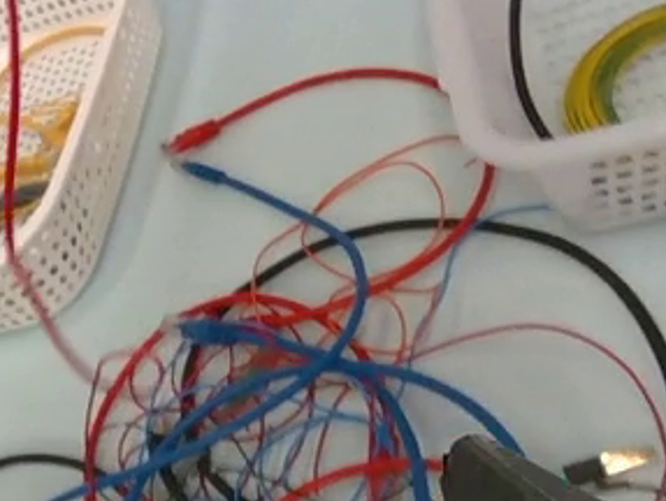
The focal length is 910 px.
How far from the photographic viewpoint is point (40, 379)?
1.817 feet

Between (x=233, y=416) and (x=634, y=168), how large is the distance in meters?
0.230

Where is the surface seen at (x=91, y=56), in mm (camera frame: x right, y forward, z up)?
(-199, 747, 159)

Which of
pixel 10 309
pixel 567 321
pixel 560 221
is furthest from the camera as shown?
pixel 10 309

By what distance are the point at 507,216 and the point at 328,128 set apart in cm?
14.5

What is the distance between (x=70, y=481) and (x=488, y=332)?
0.247 metres

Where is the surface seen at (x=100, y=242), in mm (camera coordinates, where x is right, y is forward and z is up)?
(-154, 593, 6)

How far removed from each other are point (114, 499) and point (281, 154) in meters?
0.251

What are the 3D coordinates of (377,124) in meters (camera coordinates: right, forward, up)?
(0.026, 0.594, 0.078)

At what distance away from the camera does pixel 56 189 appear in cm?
52.0

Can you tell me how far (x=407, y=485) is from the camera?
1.412 ft

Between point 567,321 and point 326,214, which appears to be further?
point 326,214

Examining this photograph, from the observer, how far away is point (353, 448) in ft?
1.502

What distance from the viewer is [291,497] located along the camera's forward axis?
0.425 m

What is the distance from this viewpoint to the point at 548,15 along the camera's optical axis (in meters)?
0.594

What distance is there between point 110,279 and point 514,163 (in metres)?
0.295

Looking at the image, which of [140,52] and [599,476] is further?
[140,52]

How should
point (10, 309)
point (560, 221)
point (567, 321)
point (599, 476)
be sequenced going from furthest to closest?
point (10, 309)
point (560, 221)
point (567, 321)
point (599, 476)

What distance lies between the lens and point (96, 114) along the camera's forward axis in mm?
572

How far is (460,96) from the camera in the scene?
434 mm

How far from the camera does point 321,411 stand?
47.5 centimetres

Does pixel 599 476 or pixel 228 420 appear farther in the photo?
pixel 228 420

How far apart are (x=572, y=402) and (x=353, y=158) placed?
0.706ft
